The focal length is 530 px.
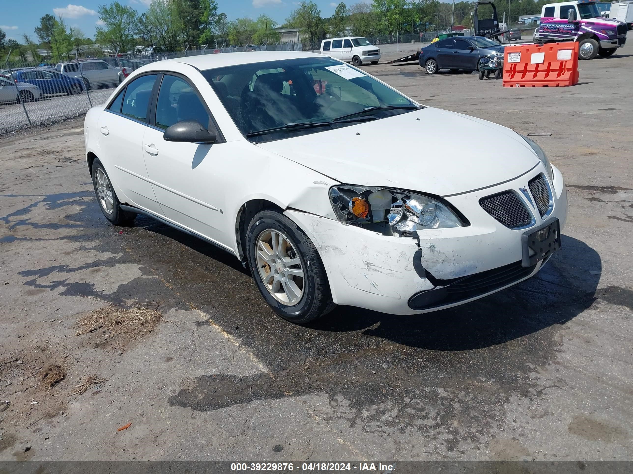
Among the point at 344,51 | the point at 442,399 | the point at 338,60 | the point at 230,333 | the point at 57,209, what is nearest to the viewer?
the point at 442,399

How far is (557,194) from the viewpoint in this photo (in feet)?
11.1

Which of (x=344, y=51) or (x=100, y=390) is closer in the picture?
(x=100, y=390)

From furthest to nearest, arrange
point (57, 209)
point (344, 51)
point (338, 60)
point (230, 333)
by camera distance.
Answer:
point (344, 51), point (57, 209), point (338, 60), point (230, 333)

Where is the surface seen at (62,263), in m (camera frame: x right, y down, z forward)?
(-2.40, 0.25, 5.00)

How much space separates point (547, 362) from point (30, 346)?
3.28 meters

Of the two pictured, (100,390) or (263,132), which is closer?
(100,390)

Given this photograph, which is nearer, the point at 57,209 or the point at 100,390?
the point at 100,390

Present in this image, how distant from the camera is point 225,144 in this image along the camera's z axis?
3664 mm

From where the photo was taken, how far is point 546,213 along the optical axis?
3176 mm

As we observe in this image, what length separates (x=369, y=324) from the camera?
138 inches

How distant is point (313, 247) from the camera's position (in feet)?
10.2

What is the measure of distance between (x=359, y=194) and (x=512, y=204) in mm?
877

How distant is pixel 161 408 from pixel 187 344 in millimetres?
644

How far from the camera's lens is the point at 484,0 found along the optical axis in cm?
2556

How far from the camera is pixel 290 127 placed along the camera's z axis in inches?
146

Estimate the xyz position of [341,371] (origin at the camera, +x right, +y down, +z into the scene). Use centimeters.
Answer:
(14, 77, 303)

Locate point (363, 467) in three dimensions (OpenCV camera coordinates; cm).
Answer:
(21, 102, 234)

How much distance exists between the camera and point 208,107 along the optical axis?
153 inches

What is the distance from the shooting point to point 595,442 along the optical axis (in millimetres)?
2354

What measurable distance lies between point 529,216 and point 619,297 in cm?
112

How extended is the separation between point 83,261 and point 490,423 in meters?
4.00

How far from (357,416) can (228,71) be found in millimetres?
2803
